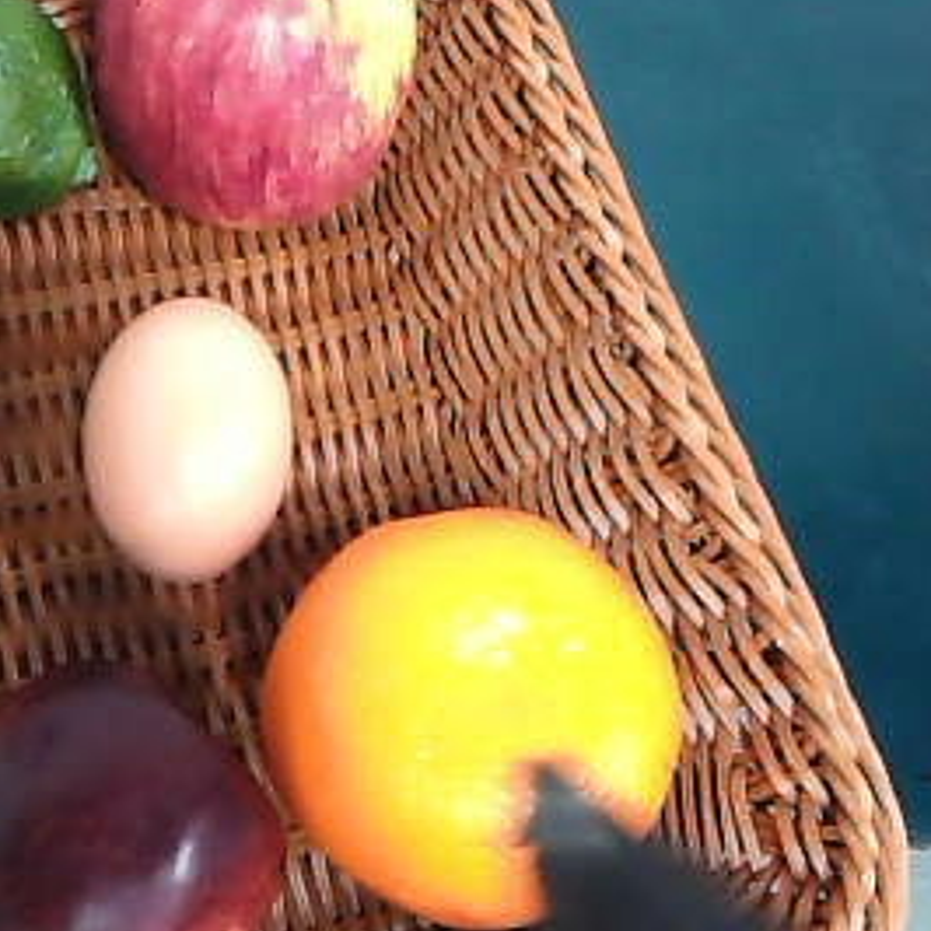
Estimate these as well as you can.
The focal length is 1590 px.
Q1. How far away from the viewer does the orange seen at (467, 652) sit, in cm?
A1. 28.0

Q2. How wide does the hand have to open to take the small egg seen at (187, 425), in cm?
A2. 4.3

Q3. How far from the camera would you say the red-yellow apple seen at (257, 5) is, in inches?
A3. 12.6

